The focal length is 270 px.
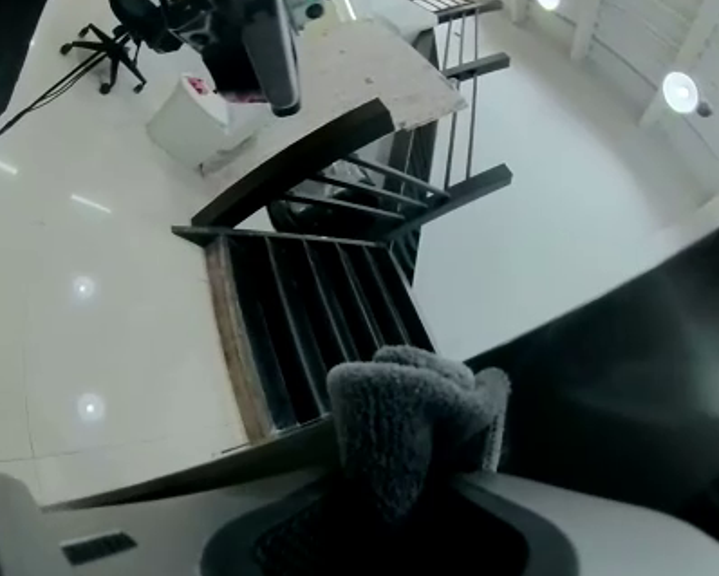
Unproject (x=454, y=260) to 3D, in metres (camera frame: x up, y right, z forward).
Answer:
(0.334, 1.099, 3.063)

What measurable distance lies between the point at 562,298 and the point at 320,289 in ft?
8.453

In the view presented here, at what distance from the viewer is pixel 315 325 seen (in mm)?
1636

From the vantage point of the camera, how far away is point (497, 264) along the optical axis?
9.391 feet

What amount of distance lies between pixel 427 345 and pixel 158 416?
5.740ft

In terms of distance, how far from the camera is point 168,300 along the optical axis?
1195mm

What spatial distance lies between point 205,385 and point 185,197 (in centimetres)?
118.3

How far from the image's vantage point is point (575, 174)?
2.728 meters

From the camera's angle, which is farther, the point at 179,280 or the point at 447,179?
the point at 447,179

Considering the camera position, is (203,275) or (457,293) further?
(457,293)

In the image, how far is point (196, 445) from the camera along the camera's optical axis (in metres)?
0.935

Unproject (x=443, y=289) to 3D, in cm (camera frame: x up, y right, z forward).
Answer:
(-0.8, 96.0, 302.4)

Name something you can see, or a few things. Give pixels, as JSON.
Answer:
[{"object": "cloth", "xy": [400, 414]}]

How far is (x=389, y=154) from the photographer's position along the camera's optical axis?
2.612 m

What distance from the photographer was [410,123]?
1460 mm

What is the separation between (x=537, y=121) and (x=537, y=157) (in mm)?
633

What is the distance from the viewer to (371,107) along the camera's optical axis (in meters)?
1.276
